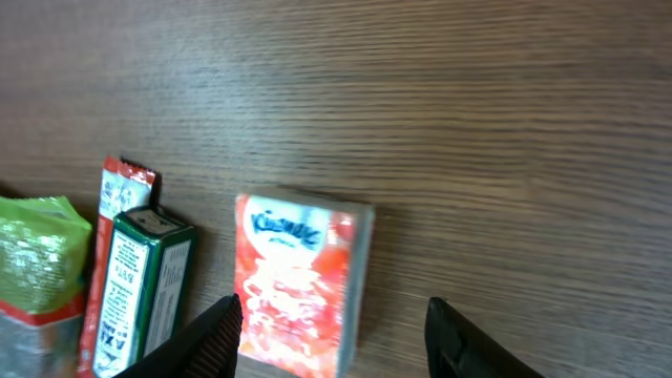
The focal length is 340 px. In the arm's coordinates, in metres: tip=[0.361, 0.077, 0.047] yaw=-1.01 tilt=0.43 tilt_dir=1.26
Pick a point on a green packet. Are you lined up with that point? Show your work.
Green packet: pixel (45, 231)
Going straight down, the gripper lands at: (361, 267)
Offset right in the picture: about -0.193 m
Offset up in the picture: about -0.002 m
Picture right, in the arm's axes = (cos(yaw), sin(yaw)) = (cos(-1.01), sin(-1.01)) = (0.532, -0.847)
Picture up, in the arm's axes = (-sin(yaw), cos(yaw)) = (0.847, 0.532)
Move = offset right * picture right + offset up * picture up = -0.193 * (0.532, -0.847) + (-0.002) * (0.847, 0.532) = (-0.104, 0.162) m
New position = tip + move = (0.361, 0.077) + (-0.104, 0.162) = (0.257, 0.239) m
Distance to move = sqrt((-0.104)^2 + 0.162^2) = 0.193 m
Lined up (within 0.02 m)? 0.193 >= 0.02, so no
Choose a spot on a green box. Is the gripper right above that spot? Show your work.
Green box: pixel (152, 245)
Going straight down, the gripper lands at: (361, 267)
Offset right in the picture: about -0.098 m
Offset up in the picture: about 0.001 m
Picture right, in the arm's axes = (cos(yaw), sin(yaw)) = (cos(-1.01), sin(-1.01)) = (0.532, -0.847)
Picture up, in the arm's axes = (-sin(yaw), cos(yaw)) = (0.847, 0.532)
Move = offset right * picture right + offset up * picture up = -0.098 * (0.532, -0.847) + 0.001 * (0.847, 0.532) = (-0.051, 0.084) m
New position = tip + move = (0.361, 0.077) + (-0.051, 0.084) = (0.310, 0.161) m
Distance to move = sqrt((-0.051)^2 + 0.084^2) = 0.098 m
Lined up (within 0.02 m)? 0.098 >= 0.02, so no
